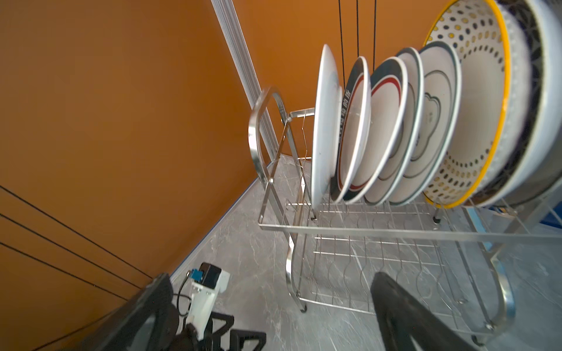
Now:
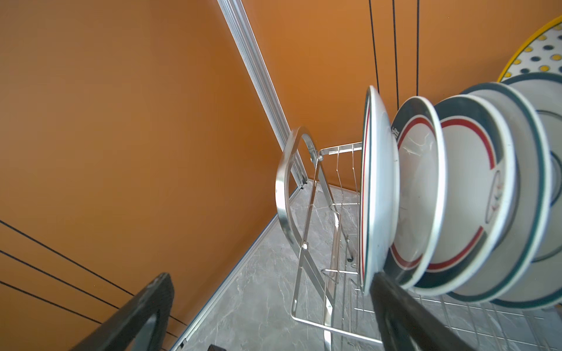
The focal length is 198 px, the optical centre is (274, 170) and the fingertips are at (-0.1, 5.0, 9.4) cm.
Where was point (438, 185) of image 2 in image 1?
[359, 123]
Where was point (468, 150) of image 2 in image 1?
[390, 102]
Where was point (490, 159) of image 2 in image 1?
[399, 101]
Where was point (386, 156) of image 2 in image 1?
[330, 102]
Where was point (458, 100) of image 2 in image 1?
[387, 63]
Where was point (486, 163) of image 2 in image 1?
[397, 106]
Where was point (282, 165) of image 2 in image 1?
[253, 114]
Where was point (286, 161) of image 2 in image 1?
[257, 110]
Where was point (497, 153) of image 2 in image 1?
[401, 96]
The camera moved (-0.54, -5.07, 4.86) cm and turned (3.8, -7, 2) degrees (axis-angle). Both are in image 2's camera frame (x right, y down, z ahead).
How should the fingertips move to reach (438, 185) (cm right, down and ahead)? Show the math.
In image 1: (359, 123)
Lens distortion: small, but non-square pixels can throw off triangulation
Estimated depth ~ 13.1 cm
Right of the camera = (x - centre x) * depth / focal length = (438 - 274) * 13.1 / 198 = 10.9 cm
Down from the camera = (y - centre y) * depth / focal length = (185 - 170) * 13.1 / 198 = 1.0 cm
From the fingertips = (right, down, depth) - fingertips = (10.9, 1.0, 13.1) - (-0.1, 5.0, 9.4) = (11.0, -4.0, 3.7) cm
Is that point where the fingertips would close? no
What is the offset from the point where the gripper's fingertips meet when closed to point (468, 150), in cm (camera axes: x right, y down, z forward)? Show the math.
In image 1: (390, 102)
Lens distortion: small
Corrected for the turn = (390, 102) rotated by (-3.8, 7, -2) degrees = (420, 107)
Disparity in x = 420 - 468 = -48 px
Pixels from centre = 420 - 274 = 146 px
Depth = (focal length * move right - pixels from centre * move ahead) / disparity = (198 * (-0.54) - 146 * 4.86) / (-48) = (-106.92 - 709.56) / (-48) = -816.48 / (-48) = 17.0 cm
Right of the camera = (x - centre x) * depth / focal length = (468 - 274) * 17.0 / 198 = 16.7 cm
Down from the camera = (y - centre y) * depth / focal length = (150 - 170) * 17.0 / 198 = -1.7 cm
From the fingertips = (right, down, depth) - fingertips = (16.7, -1.7, 17.0) - (-0.1, 5.0, 9.4) = (16.8, -6.7, 7.6) cm
Is that point where the fingertips would close? no
